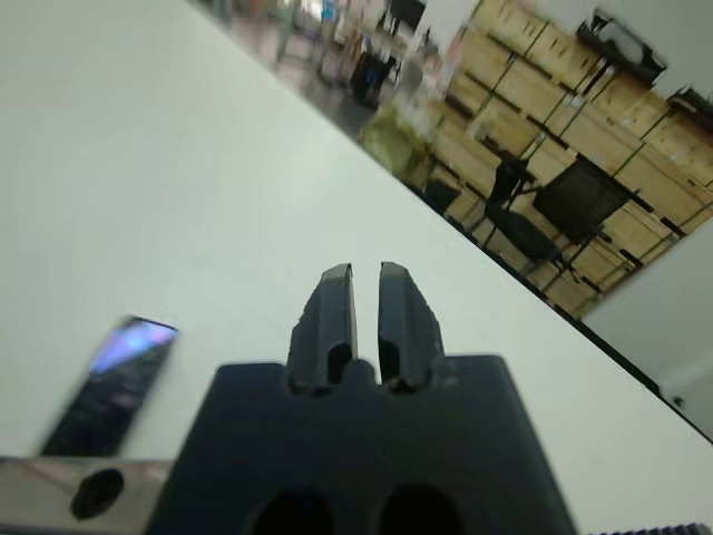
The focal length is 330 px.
Q1. What is the distance between the camera and the spot at (360, 200)? (Unit: meters) Roughly is fine.
A1. 0.5 m

Q2. What is the distance between the camera and the spot at (593, 486)? (Unit: meters) Roughly is fine.
A2. 0.3 m

Q3. What is the distance between the camera and the spot at (693, 159)?
[a] 3.1 m
[b] 1.9 m
A3. b

Q4. What is the distance between the camera and the spot at (427, 244)?
[a] 0.3 m
[b] 0.7 m
[c] 0.5 m
[d] 0.2 m
A4. c

Q5. What is the distance between the camera and the spot at (653, 269)?
[a] 2.0 m
[b] 1.0 m
[c] 4.2 m
A5. a

